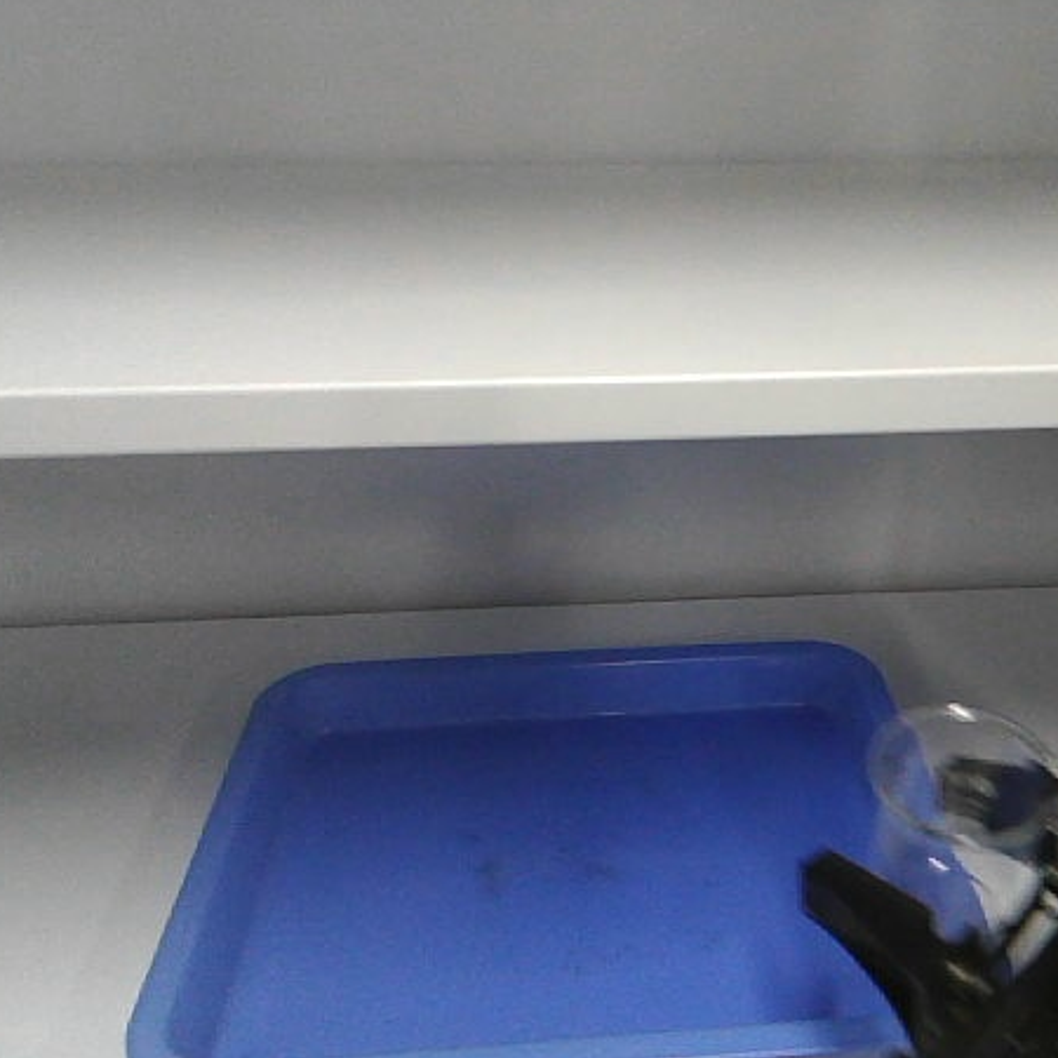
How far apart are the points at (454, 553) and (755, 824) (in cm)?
28.8
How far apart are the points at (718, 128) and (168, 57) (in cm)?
29.4
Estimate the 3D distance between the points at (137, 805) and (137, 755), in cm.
4.4
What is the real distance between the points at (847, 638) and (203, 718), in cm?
38.0
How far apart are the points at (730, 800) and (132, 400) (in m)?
0.360
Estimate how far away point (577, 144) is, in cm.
64.4
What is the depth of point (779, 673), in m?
0.640
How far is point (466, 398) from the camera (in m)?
0.317
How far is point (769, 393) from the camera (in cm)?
32.5
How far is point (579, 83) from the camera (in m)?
0.633
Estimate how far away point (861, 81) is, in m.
0.644
